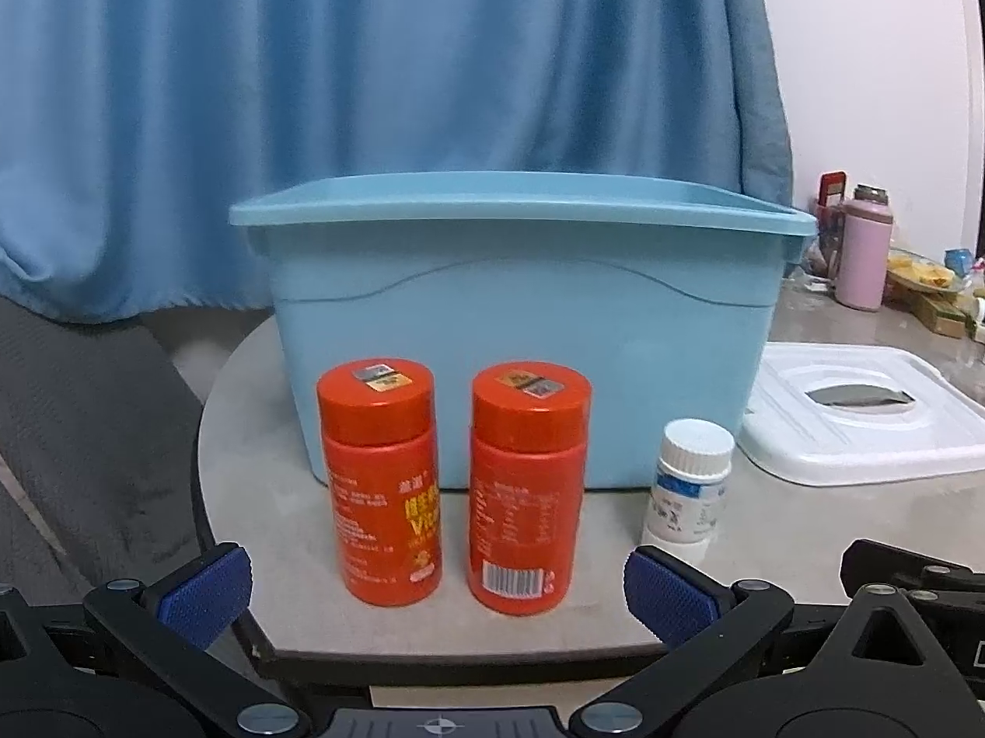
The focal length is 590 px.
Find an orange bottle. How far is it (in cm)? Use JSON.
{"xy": [378, 421], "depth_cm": 22.7}
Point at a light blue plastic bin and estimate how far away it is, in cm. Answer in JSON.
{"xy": [645, 284], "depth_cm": 27.8}
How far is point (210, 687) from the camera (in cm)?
6.6
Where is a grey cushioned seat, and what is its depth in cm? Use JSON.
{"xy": [89, 410], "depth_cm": 75.4}
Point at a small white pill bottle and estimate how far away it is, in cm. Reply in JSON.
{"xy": [693, 467], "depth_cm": 25.7}
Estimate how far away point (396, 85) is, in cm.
77.9
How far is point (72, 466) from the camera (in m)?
0.69
